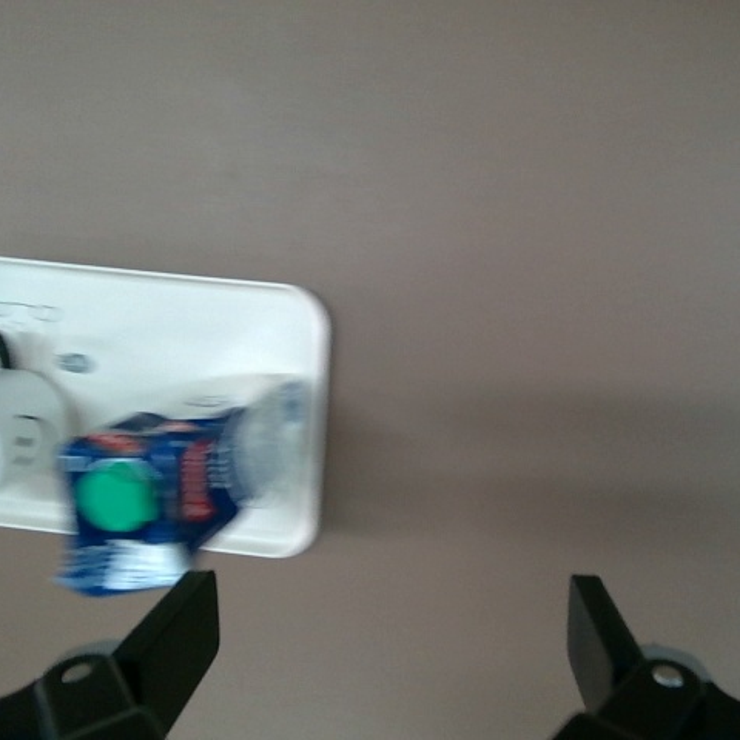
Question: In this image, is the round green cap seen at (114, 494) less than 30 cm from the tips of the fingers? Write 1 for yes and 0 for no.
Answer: 1

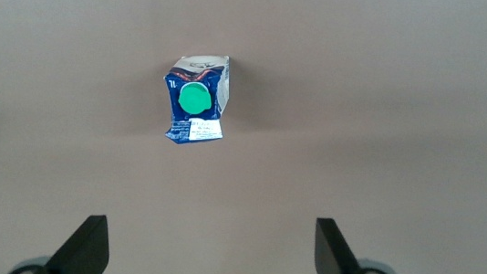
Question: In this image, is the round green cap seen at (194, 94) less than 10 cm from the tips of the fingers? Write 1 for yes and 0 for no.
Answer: 0

